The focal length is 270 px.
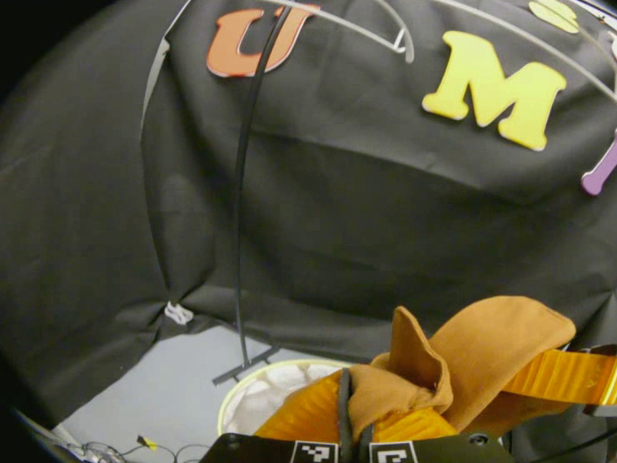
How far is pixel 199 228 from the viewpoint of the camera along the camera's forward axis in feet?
2.948

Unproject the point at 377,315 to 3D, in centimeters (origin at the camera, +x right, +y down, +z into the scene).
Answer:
(25.7, 36.1, 94.0)

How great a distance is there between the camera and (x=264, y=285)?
0.981 meters

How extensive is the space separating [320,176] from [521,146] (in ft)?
1.723

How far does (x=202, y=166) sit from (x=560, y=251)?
1112 millimetres

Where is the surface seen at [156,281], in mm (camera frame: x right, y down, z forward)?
(-617, 203, 920)

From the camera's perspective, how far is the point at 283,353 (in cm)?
106.8

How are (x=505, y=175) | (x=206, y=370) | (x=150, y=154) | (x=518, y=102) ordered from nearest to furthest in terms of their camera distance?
(x=518, y=102), (x=505, y=175), (x=150, y=154), (x=206, y=370)

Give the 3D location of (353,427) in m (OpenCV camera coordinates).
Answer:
(0.013, 0.084, 0.074)

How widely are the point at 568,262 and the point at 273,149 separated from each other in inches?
36.73

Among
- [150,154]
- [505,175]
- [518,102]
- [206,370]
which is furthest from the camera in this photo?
[206,370]

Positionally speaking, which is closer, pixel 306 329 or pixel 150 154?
pixel 150 154

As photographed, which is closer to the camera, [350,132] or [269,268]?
[350,132]

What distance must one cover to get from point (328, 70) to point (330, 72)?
0.010 meters

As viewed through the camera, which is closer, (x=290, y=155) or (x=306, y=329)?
(x=290, y=155)

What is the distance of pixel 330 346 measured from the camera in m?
0.983

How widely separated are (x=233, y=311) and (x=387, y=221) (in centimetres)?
78.8

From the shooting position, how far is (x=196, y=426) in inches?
26.53

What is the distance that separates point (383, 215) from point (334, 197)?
0.143 m

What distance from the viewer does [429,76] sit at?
46.4 cm

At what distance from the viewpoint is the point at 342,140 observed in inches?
23.99

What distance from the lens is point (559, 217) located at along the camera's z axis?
484 mm

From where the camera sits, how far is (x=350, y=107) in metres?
0.560
